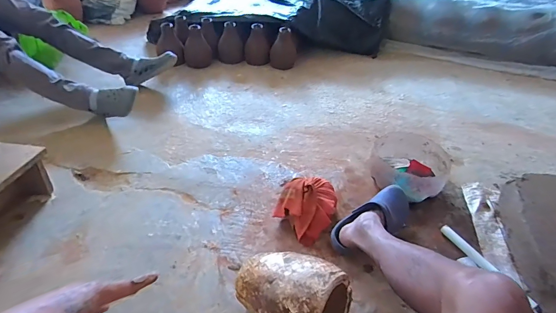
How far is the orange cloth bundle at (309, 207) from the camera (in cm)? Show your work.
Edge pixels: (306, 177), (306, 246)
True span ≈ 19.9 cm
Apparent span = 246 − 177 = 69 px
Focal length ≈ 340 px
Depth = focal length × true span / apparent span = 340 × 19.9 / 69 = 98.1 cm
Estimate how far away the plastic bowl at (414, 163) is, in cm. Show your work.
Edge pixels: (368, 166), (451, 166)
True span ≈ 27.9 cm
Apparent span = 451 − 368 = 83 px
Depth = focal length × true span / apparent span = 340 × 27.9 / 83 = 114.3 cm
